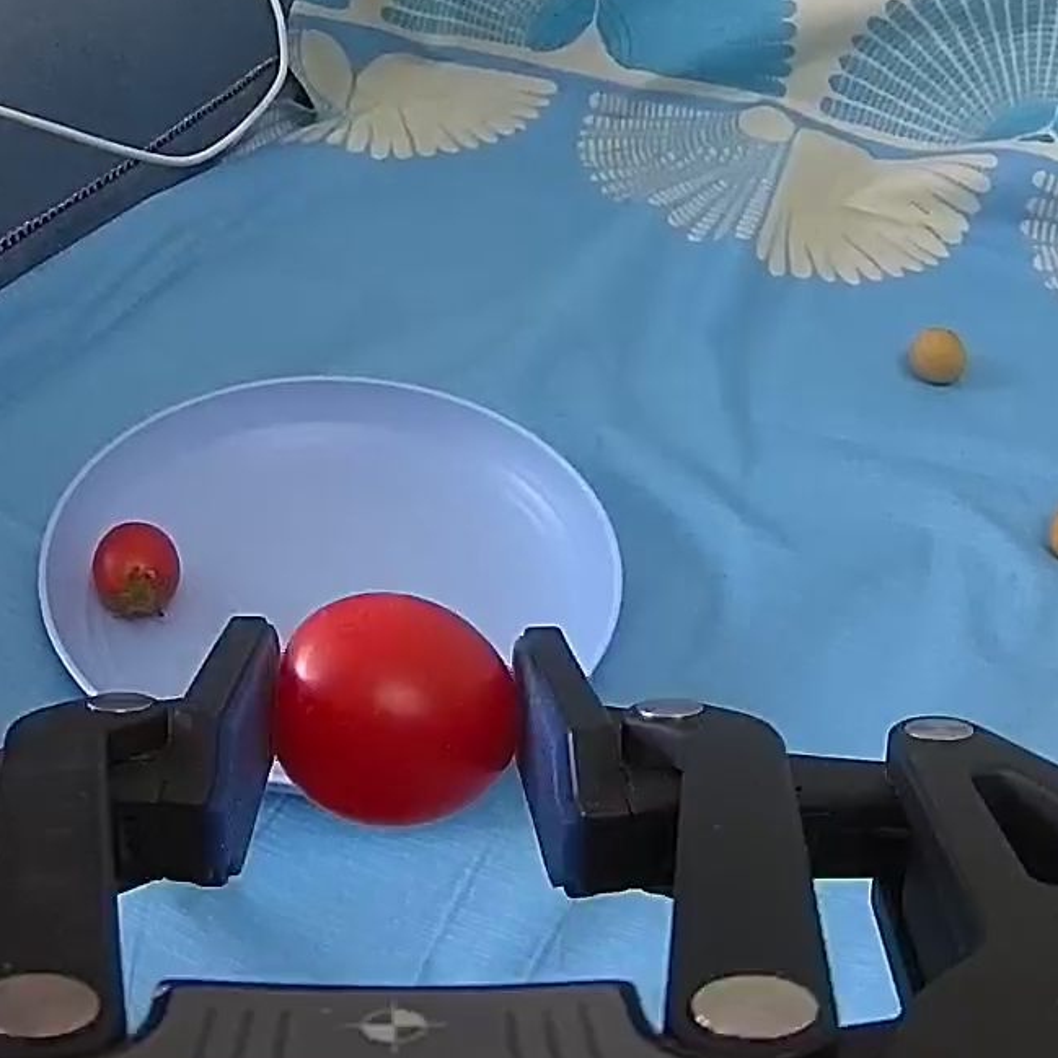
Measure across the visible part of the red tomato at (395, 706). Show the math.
Real size ≈ 2.5 cm
Opposite edges: (395, 594), (395, 825)
Apparent size = 825 − 594 = 231 px
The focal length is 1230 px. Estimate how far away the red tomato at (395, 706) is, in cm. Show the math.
Distance = focal length × real size / apparent size = 1230 × 2.5 / 231 = 13.3 cm
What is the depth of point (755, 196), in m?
0.634
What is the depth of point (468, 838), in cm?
33.5
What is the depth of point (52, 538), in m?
0.402
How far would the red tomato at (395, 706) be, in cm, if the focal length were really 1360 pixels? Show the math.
Distance = focal length × real size / apparent size = 1360 × 2.5 / 231 = 14.7 cm
